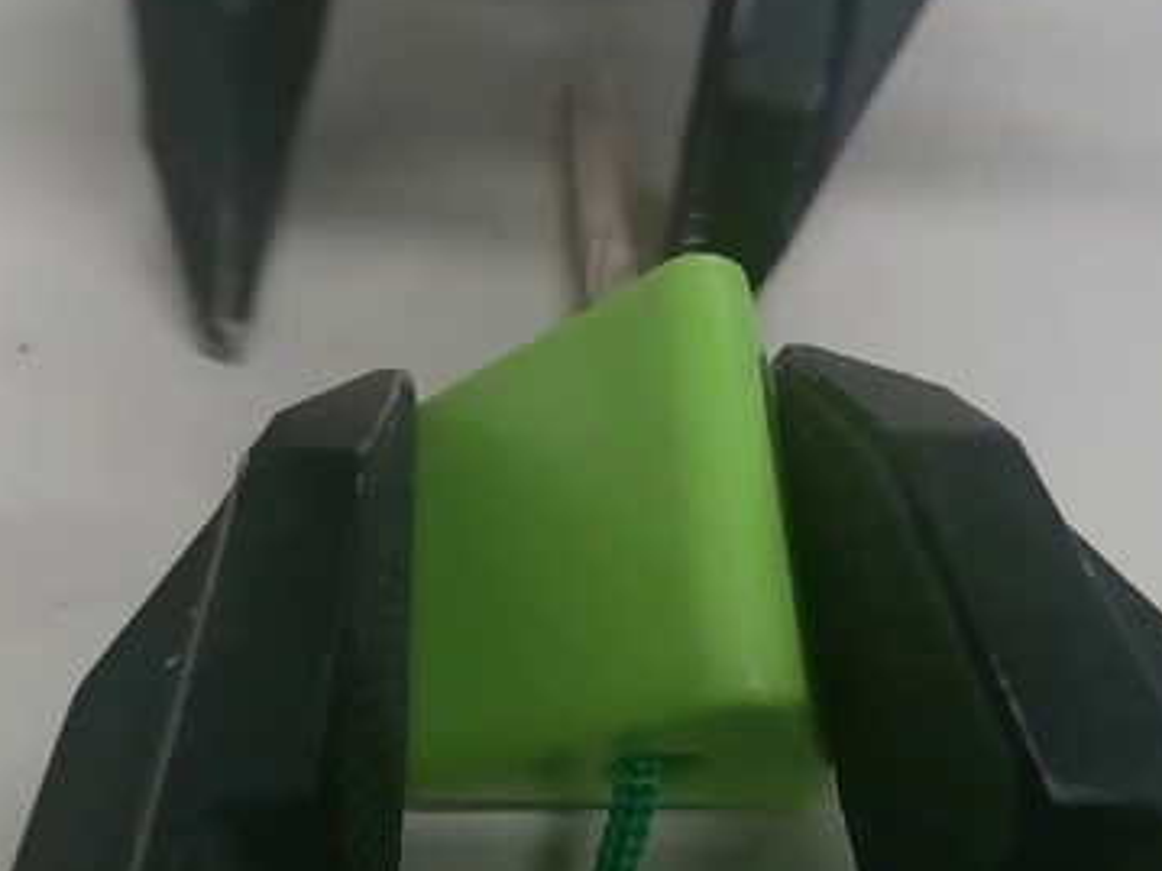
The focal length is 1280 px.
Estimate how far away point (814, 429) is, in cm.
8.3
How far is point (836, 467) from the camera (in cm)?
7.9
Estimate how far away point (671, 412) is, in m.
0.085
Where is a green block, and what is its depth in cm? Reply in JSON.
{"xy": [600, 574], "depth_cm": 8.3}
